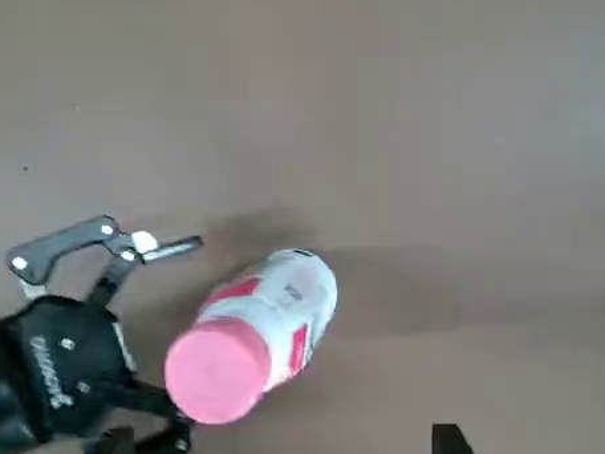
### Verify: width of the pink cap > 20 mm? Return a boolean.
True

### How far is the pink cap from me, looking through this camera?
Around 199 mm.

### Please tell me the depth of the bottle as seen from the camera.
Around 214 mm.

